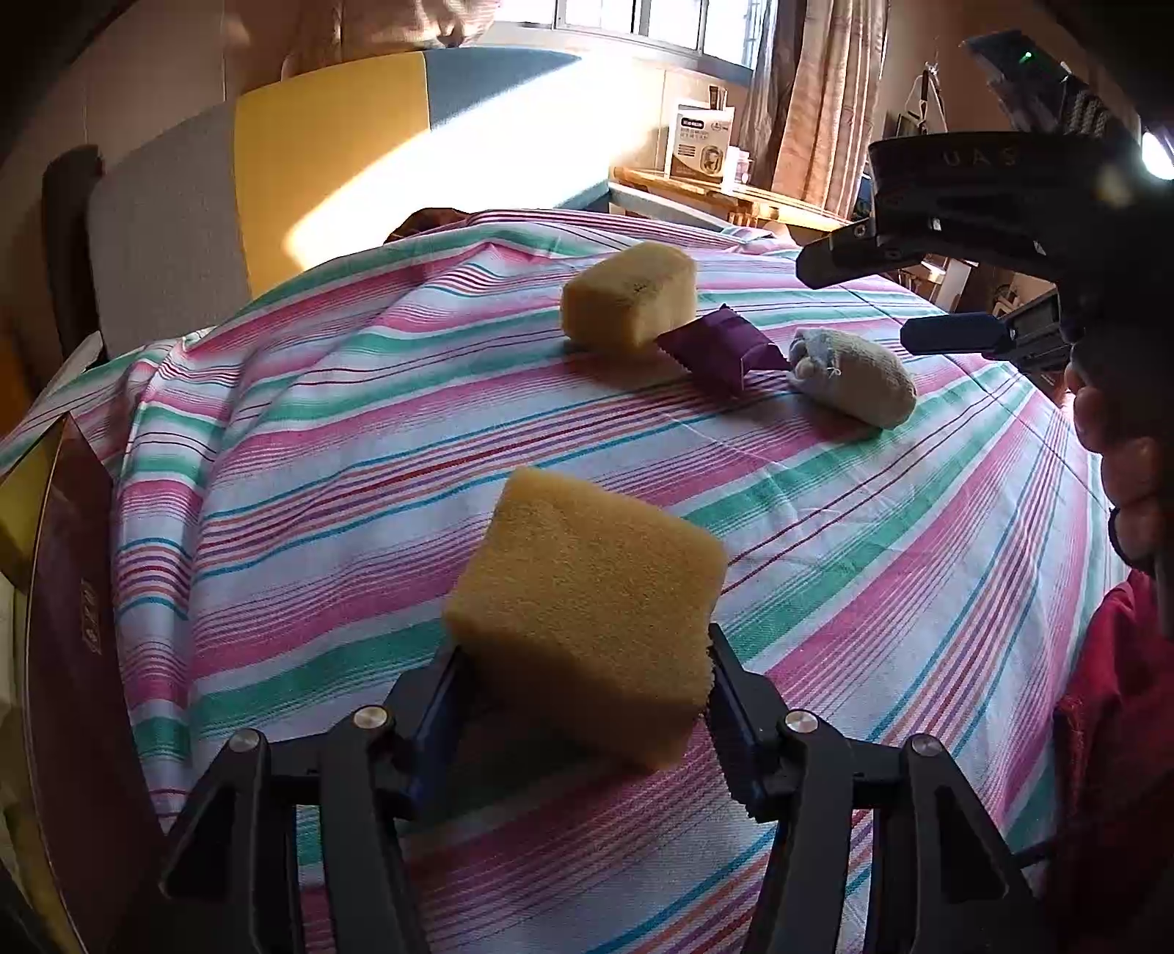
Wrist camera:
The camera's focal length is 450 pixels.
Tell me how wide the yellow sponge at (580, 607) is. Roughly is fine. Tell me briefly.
Maybe 6 centimetres.
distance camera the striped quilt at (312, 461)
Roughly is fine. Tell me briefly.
About 17 centimetres.
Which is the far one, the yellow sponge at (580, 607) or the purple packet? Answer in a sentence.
The purple packet sits farther back.
